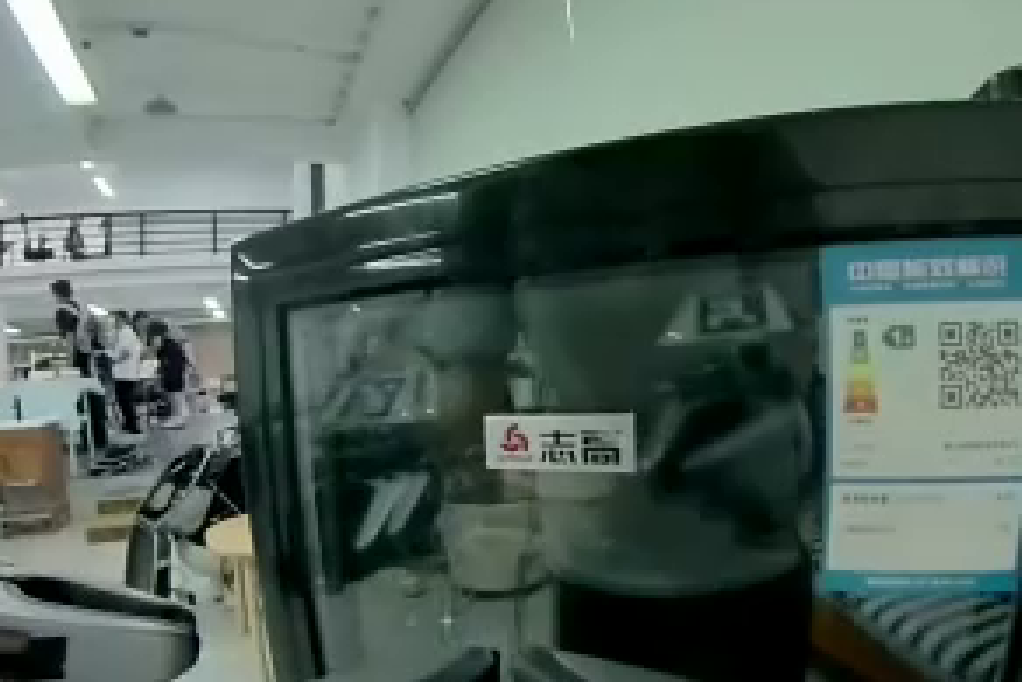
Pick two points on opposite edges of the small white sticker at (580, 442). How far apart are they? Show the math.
Real size ≈ 5.8 cm
Endpoints: (484, 442), (635, 442)
Apparent size = 635 - 484 = 151 px
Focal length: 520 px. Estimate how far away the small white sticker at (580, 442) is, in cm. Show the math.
Distance = focal length * real size / apparent size = 520 * 5.8 / 151 = 20.0 cm
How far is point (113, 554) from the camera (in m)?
2.48
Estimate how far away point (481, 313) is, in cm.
20.1
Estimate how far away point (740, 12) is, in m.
0.99
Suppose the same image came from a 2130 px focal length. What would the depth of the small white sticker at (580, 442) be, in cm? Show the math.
Distance = focal length * real size / apparent size = 2130 * 5.8 / 151 = 81.8 cm
